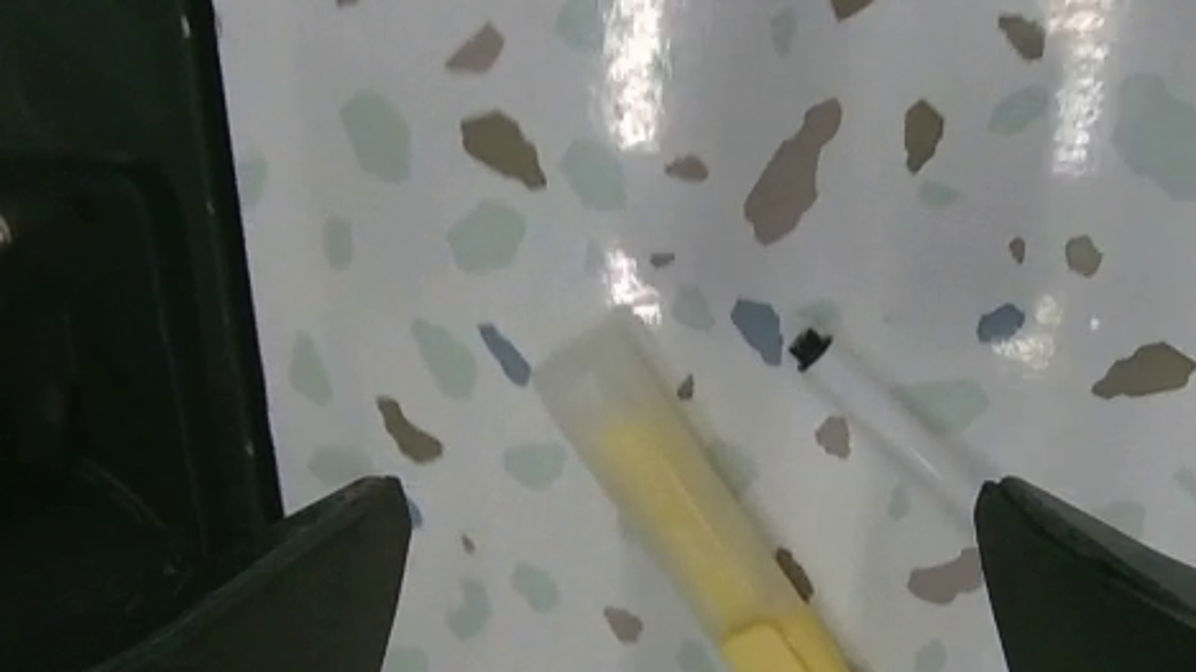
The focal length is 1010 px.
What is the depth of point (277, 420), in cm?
24.5
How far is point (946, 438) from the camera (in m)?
0.217
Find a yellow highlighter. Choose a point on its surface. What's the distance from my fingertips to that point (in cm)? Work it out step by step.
Where the fingertips would meet: pixel (685, 502), depth ≈ 14.9 cm
Yellow highlighter: pixel (604, 392), depth ≈ 22.6 cm
Forward = object depth - fingertip depth = 22.6 - 14.9 = 7.7 cm
Right of the fingertips ≈ -1.9 cm
Down from the fingertips ≈ -1.5 cm
Distance = sqrt(forward^2 + right^2 + down^2) = sqrt(7.7^2 + (-1.9)^2 + (-1.5)^2) = 8.1 cm
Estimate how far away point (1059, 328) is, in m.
0.204
